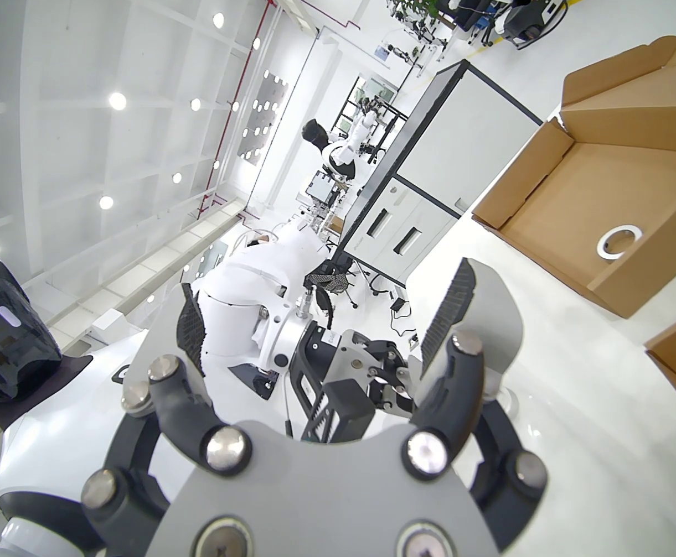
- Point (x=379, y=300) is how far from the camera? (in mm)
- 2700 mm
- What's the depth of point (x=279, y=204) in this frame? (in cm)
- 628.2 cm
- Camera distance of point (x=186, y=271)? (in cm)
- 617.2 cm
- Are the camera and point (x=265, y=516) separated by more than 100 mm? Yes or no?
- No
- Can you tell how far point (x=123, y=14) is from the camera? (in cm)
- 269.2 cm
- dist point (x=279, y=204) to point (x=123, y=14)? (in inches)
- 157.4 in
